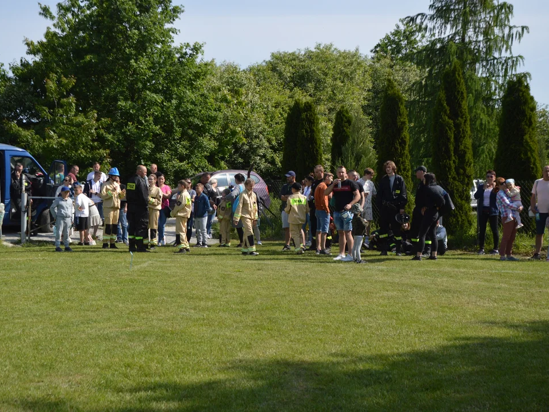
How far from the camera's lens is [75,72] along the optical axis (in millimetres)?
34084

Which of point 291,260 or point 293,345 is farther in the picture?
point 291,260

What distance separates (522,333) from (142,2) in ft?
104

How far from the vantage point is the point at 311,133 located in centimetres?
2314

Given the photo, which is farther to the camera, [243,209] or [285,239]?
[285,239]

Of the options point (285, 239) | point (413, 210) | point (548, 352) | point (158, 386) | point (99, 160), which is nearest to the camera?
point (158, 386)

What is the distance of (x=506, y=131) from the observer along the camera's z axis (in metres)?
18.2

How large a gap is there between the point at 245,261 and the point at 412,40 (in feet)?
160

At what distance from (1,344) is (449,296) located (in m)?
5.83

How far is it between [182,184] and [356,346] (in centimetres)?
1075

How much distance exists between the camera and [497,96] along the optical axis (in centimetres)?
3378

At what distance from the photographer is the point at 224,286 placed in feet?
34.2

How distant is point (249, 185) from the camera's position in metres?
16.0

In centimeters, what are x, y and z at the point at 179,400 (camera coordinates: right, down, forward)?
(-70, 144, 514)

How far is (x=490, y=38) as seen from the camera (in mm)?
33382

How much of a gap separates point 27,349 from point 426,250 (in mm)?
10375

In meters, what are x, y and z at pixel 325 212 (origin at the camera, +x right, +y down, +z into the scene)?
(1.14, 0.15, 15.31)

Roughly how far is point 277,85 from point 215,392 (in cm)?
4992

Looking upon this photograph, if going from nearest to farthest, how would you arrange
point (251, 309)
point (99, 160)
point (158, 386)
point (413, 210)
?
point (158, 386), point (251, 309), point (413, 210), point (99, 160)

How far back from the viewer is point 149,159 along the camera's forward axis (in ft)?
116

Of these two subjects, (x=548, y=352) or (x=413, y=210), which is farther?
(x=413, y=210)

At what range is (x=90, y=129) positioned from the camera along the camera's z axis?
30198 millimetres

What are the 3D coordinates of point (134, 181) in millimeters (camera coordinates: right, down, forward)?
(-3174, -552, 15712)
